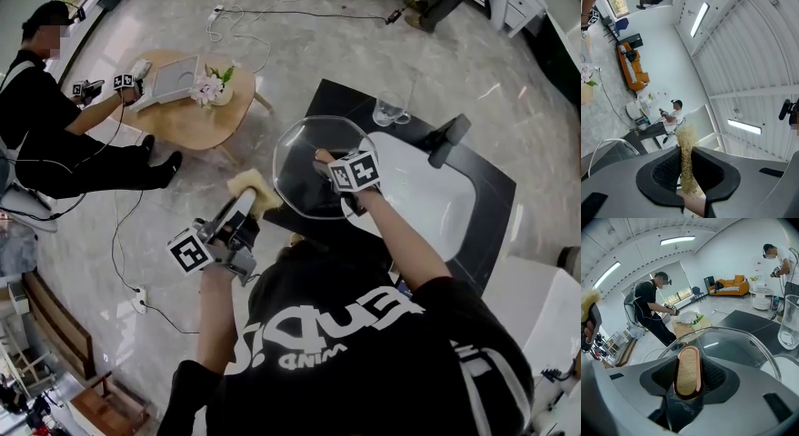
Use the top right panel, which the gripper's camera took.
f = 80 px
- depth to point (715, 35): 67.4 in
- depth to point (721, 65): 85.8 in
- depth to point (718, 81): 104.4 in
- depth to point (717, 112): 137.3 in
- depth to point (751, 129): 68.7 in
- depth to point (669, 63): 113.2 in
